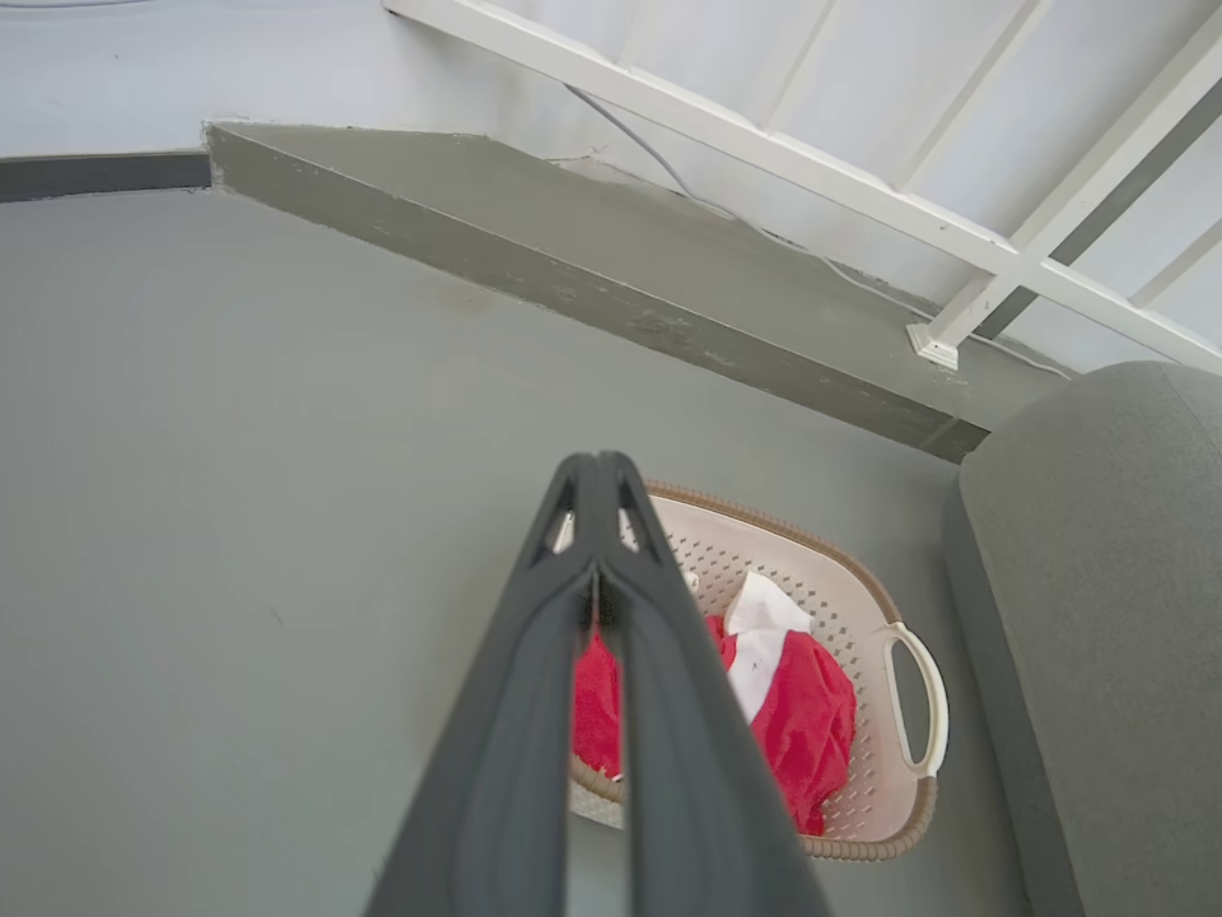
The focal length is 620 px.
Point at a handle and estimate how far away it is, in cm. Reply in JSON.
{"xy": [895, 632], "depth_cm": 45.5}
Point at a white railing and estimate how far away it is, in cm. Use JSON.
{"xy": [1013, 256], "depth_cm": 78.9}
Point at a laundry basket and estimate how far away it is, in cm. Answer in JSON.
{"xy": [731, 543], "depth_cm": 50.5}
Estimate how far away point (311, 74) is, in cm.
70.2
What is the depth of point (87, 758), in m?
0.365
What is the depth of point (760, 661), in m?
0.444
